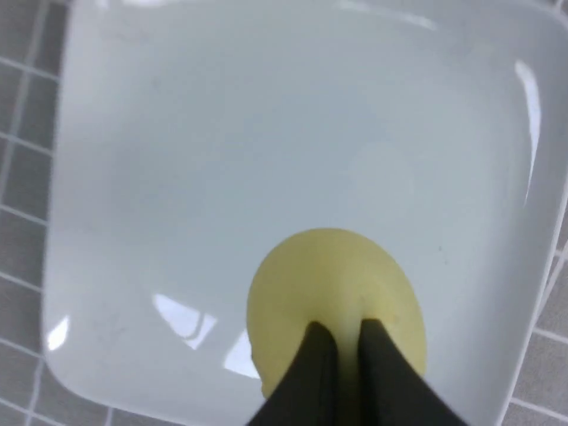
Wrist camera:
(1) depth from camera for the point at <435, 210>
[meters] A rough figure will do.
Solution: 0.26
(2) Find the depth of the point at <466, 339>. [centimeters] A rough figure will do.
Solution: 26
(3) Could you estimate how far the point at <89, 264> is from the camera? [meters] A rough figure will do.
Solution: 0.30
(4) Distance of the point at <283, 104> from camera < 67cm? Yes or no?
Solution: Yes.
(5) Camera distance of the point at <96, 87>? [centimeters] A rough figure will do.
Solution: 28
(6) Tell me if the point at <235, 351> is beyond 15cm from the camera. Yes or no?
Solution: Yes.
